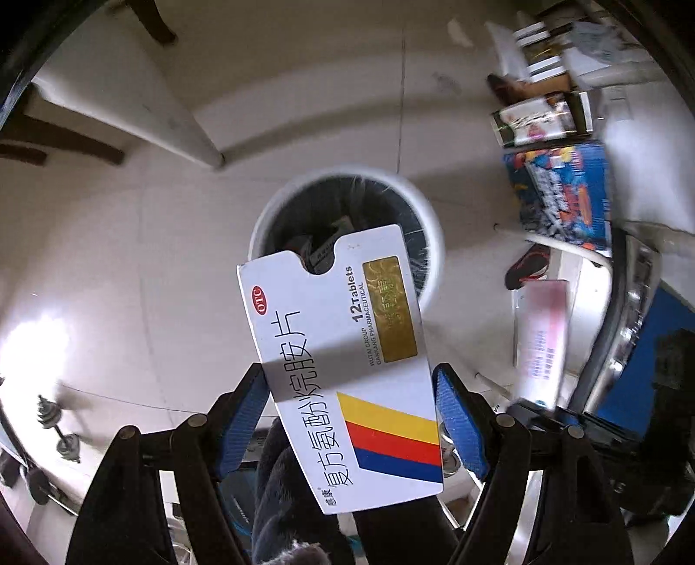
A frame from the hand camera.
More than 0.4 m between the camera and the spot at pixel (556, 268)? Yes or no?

yes

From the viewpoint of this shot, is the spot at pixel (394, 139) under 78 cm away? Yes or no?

yes

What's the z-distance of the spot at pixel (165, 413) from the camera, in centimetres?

57.8 cm

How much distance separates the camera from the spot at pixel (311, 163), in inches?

20.2 in

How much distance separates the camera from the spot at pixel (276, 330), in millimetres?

100 mm

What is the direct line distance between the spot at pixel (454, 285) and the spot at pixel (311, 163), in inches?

18.6 in

